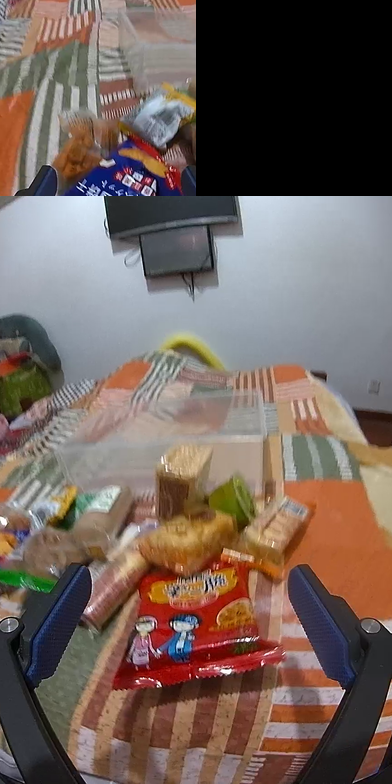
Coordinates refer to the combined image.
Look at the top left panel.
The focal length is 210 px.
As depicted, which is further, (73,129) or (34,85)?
(34,85)

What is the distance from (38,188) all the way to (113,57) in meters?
0.32

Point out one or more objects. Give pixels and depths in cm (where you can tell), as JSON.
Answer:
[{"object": "grey packet", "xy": [158, 118], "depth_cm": 21.0}, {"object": "orange puffed-snack bag", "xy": [78, 146], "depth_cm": 18.8}, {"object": "clear plastic bin", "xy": [189, 45]}]

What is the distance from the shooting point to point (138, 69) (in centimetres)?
26.9

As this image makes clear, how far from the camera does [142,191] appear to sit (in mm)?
146

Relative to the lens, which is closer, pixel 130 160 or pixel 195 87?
pixel 130 160

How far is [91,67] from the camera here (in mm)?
356

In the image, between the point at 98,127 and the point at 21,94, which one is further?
the point at 21,94

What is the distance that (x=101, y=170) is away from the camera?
0.16 meters

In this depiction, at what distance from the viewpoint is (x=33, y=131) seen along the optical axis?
246 millimetres

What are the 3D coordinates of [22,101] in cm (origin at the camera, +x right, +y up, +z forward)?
(-11.4, -0.3, 31.1)

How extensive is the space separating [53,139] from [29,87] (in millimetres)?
120

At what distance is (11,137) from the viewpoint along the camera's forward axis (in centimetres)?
25.4

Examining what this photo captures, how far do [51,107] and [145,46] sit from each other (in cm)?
14.1

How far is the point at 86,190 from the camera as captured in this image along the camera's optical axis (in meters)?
0.16

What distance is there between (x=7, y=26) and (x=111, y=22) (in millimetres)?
305

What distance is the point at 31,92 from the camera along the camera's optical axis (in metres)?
0.32

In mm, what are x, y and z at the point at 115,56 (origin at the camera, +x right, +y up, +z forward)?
(30, 76, 383)
